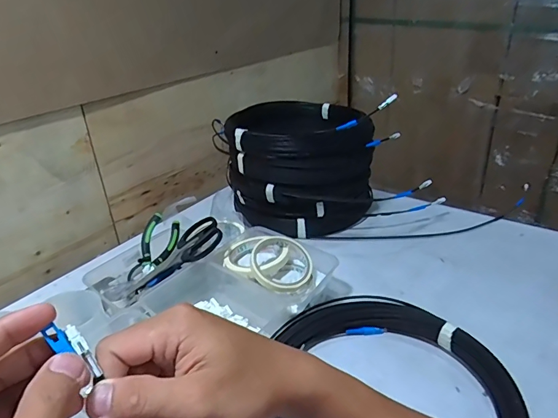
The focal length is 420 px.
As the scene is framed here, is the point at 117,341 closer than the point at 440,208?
Yes

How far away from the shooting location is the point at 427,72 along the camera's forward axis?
128.4 centimetres

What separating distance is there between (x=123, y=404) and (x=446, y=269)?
578 millimetres

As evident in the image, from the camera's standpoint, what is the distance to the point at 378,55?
1.372 metres

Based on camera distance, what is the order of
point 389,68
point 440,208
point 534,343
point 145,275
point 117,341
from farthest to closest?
point 389,68, point 440,208, point 145,275, point 534,343, point 117,341

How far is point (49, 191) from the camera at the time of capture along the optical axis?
79.9cm

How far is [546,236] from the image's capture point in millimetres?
733

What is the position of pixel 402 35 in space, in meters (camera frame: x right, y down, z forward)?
(0.381, -0.534, 1.280)

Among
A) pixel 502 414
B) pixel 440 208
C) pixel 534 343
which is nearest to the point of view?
pixel 502 414

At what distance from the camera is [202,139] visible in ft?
3.511

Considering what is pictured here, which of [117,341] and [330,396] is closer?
[117,341]

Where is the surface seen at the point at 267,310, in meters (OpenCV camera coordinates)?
(-0.017, 0.151, 0.620)

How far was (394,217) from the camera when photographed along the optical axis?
2.536 ft

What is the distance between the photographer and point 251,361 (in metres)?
0.244

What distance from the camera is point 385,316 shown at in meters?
0.556

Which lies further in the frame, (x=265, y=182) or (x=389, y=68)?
(x=389, y=68)

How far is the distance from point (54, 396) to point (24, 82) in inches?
26.78

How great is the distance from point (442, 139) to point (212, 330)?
128.1cm

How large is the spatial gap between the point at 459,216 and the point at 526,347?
0.335m

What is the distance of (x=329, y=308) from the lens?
0.576 m

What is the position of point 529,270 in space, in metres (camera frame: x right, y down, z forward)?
(0.392, 0.096, 0.651)

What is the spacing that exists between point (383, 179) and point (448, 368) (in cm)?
109.7
